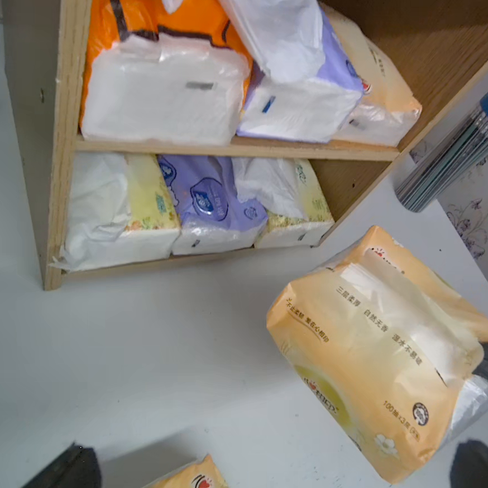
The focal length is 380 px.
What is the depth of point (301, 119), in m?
0.281
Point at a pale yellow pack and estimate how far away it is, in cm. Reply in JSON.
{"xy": [379, 334], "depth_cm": 21.9}
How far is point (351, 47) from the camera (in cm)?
33.3
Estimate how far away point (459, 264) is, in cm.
67.6
